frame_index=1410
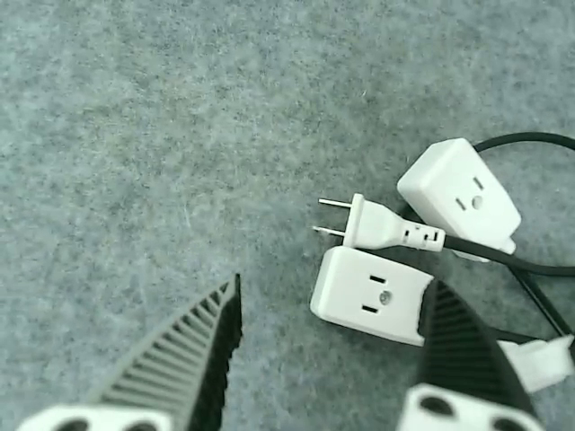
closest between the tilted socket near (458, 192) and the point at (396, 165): tilted socket near (458, 192)
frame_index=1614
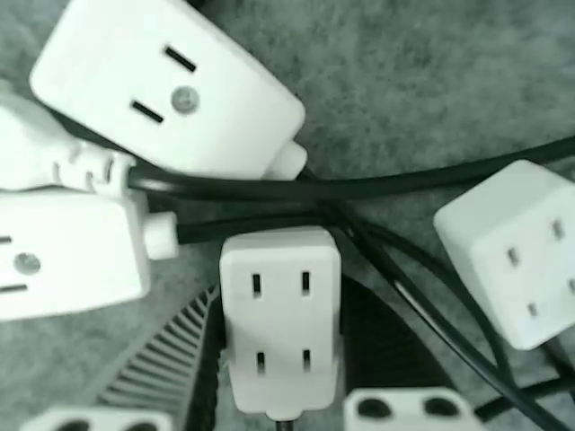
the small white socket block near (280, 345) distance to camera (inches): 4.1
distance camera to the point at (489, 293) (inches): 4.1
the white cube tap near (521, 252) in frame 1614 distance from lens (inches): 3.9
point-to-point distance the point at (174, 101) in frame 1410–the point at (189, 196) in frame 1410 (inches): 1.7
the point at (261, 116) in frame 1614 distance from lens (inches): 3.3
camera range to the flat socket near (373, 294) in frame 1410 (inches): 6.3
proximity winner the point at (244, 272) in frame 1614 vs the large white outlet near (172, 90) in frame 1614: large white outlet near (172, 90) in frame 1614
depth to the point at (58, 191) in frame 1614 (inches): 3.5
